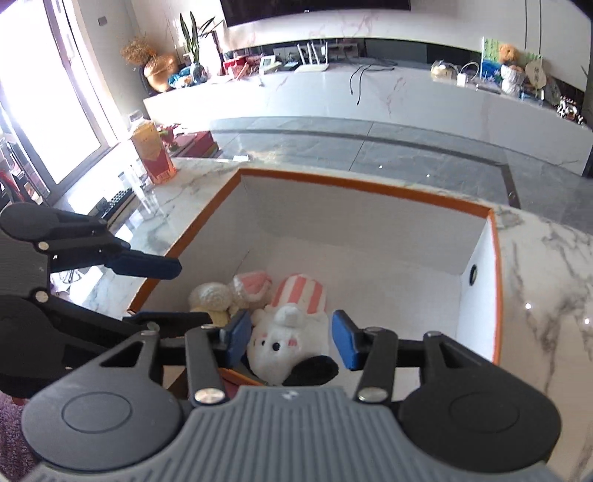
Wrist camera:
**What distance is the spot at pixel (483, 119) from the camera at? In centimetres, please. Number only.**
111.8

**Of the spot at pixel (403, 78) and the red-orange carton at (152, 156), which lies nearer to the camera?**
red-orange carton at (152, 156)

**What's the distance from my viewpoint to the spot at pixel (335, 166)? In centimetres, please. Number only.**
123.4

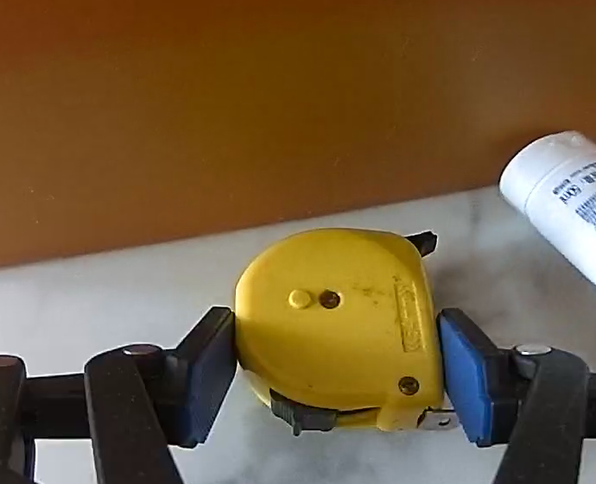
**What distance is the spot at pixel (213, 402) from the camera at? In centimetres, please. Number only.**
12.5

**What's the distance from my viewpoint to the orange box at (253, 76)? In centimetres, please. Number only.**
15.2

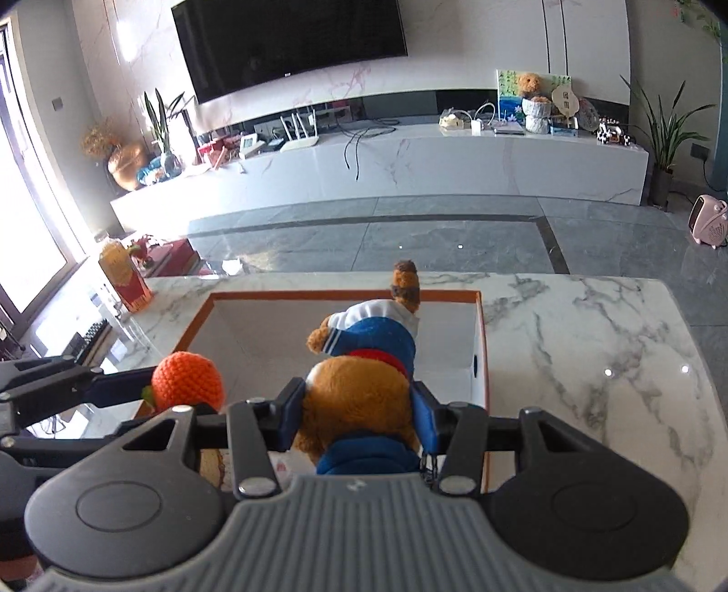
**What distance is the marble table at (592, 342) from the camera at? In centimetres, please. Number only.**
35.9

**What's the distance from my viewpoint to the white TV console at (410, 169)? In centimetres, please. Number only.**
152.5

